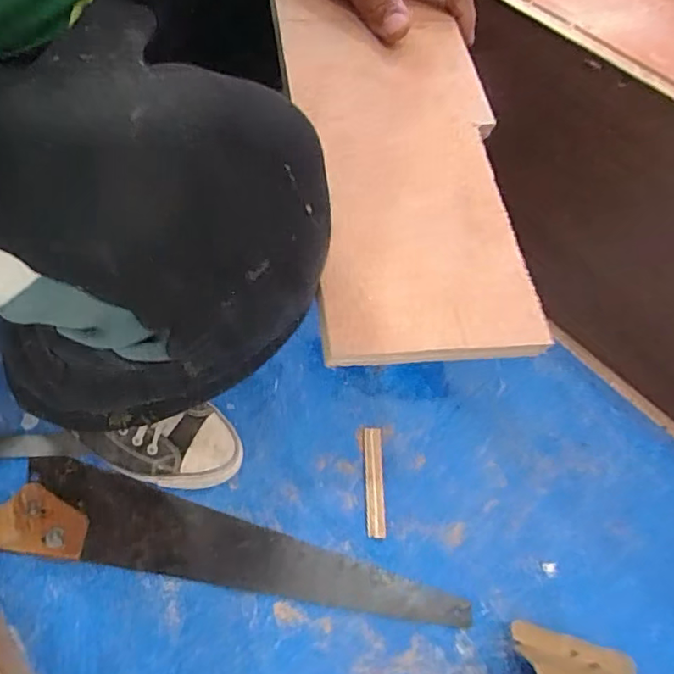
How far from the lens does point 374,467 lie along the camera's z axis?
2.166ft

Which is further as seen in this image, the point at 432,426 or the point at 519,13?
the point at 432,426

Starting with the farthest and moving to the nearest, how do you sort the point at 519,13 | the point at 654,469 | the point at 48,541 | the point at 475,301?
the point at 654,469, the point at 519,13, the point at 48,541, the point at 475,301

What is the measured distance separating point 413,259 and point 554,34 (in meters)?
0.42

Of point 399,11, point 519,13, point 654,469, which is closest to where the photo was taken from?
point 399,11

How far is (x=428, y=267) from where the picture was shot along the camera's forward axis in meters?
0.32

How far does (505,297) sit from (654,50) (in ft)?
1.38

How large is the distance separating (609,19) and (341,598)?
66.6cm

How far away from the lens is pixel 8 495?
542mm

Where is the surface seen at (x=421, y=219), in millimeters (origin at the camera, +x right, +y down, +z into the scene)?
(48, -71, 329)

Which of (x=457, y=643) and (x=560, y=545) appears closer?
(x=457, y=643)

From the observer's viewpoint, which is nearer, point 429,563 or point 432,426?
point 429,563

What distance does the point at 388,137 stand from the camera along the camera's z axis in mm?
350

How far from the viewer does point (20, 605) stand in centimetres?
51.6

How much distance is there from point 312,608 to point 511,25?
64.0 cm

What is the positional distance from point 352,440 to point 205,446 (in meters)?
0.17

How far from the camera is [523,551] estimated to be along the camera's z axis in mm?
657

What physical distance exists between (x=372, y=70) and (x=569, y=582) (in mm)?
557

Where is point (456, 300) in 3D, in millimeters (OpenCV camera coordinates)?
(62, -22, 310)

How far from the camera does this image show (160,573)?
554mm

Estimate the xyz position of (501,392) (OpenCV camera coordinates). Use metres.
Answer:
(0.201, 0.065, 0.747)

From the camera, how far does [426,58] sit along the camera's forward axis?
1.242 ft

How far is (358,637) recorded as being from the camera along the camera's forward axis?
572 millimetres
